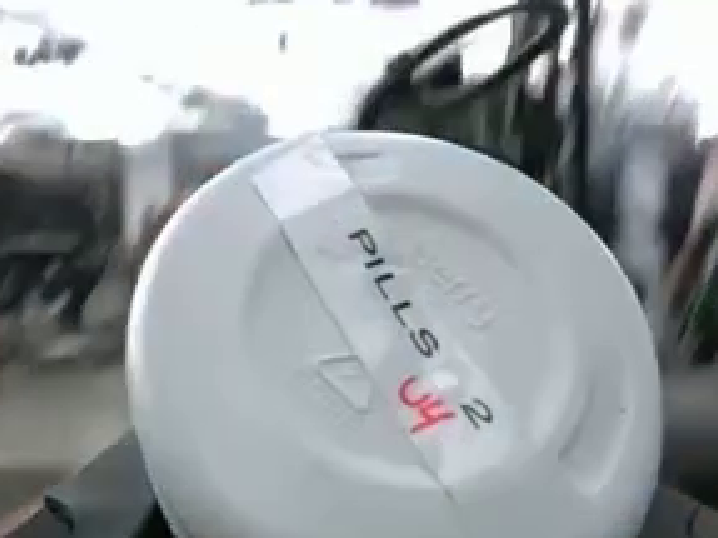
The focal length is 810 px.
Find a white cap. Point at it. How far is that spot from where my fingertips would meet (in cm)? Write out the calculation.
Where the fingertips would meet: at (358, 443), depth ≈ 11.0 cm
White cap: at (396, 384), depth ≈ 7.2 cm
Ahead = object depth - fingertip depth = 7.2 - 11.0 = -3.8 cm
Right of the fingertips ≈ 0.0 cm
Down from the fingertips ≈ -1.2 cm
Straight-line distance = √(ahead² + right² + down²) = √((-3.8)² + 0.0² + (-1.2)²) = 4.0 cm
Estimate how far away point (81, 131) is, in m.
4.589
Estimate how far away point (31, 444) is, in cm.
395.0
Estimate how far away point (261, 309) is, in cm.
7.4
